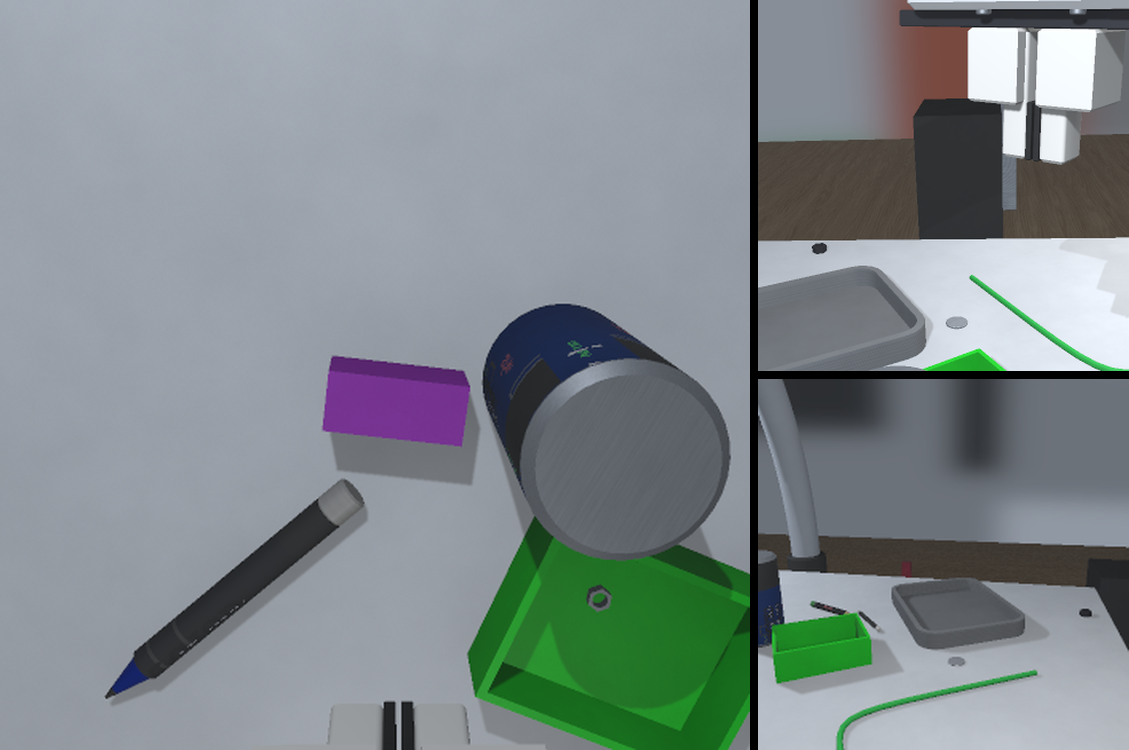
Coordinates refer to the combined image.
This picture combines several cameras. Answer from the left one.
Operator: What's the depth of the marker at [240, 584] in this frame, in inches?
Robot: 16.7 inches
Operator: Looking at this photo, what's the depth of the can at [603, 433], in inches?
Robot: 11.8 inches
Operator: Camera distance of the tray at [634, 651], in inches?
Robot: 17.5 inches
